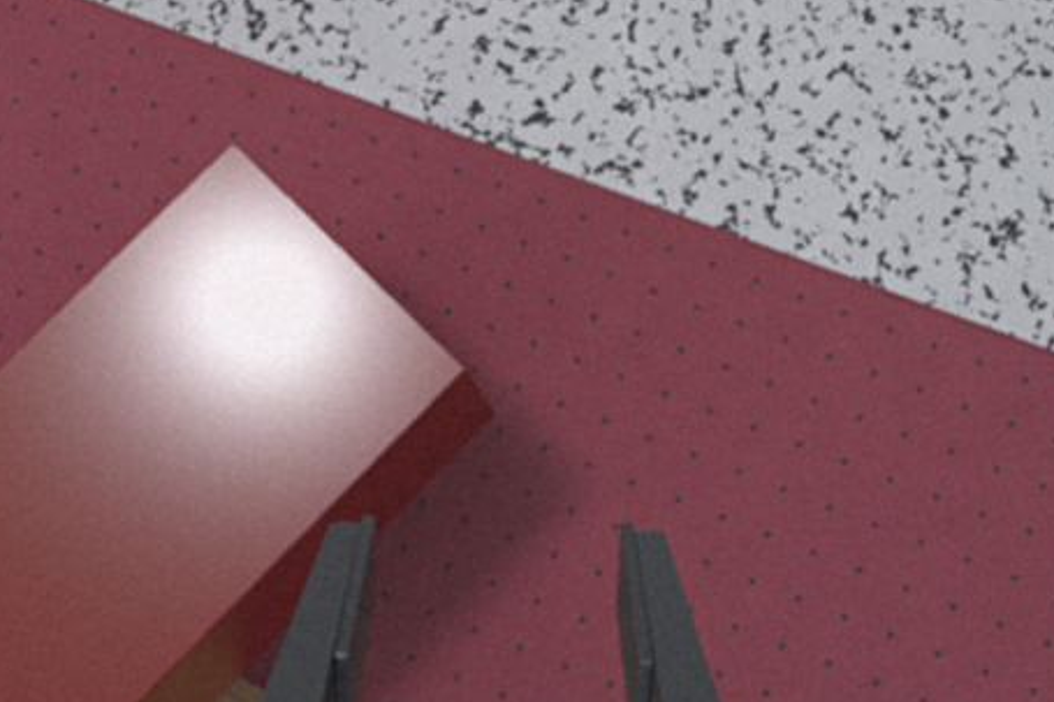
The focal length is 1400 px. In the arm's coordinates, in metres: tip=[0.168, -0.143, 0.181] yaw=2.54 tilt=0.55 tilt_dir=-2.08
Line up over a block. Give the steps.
Block: pixel (116, 513)
Spot straight below the gripper: (539, 551)
Error right in the picture ≈ -0.061 m
Error up in the picture ≈ 0.003 m
Picture right, in the arm's axes = (cos(yaw), sin(yaw)) = (cos(2.54), sin(2.54)) = (-0.824, 0.566)
Picture up, in the arm's axes = (-sin(yaw), cos(yaw)) = (-0.566, -0.824)
Move = error right × picture right + error up × picture up = -0.061 × (-0.824, 0.566) + 0.003 × (-0.566, -0.824) = (0.049, -0.037) m
New position = tip + move = (0.168, -0.143) + (0.049, -0.037) = (0.217, -0.180) m
Length of the move = √(0.049² + (-0.037)²) = 0.061 m
Lined up before the move (within 0.02 m)? 0.061 ≥ 0.02, so no
